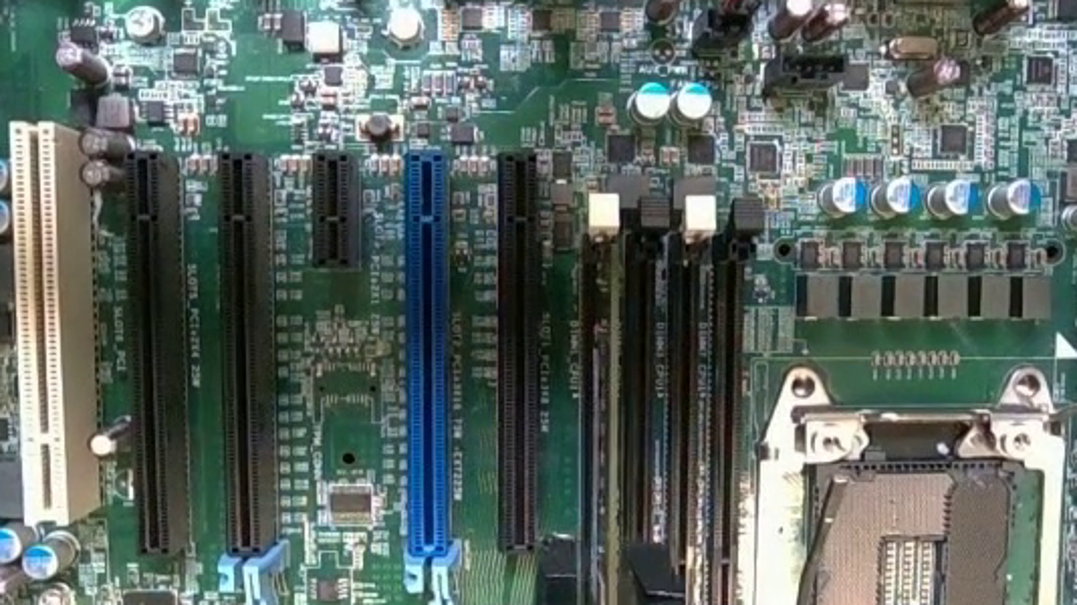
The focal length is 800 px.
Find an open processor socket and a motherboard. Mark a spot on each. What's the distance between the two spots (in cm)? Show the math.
Open processor socket: pixel (912, 547), depth ≈ 19.2 cm
Motherboard: pixel (357, 89), depth ≈ 18.2 cm
Gap in the image plane ≈ 17.1 cm
Depth gap = 19.2 - 18.2 = 1.0 cm
Straight-line distance = sqrt(gap in the image plane^2 + depth gap^2) = sqrt(17.1^2 + 1.0^2) = 17.1 cm
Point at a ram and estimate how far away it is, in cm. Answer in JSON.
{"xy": [606, 434], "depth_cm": 18.7}
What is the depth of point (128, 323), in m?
0.182
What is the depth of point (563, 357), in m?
0.187
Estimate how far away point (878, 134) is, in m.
0.187
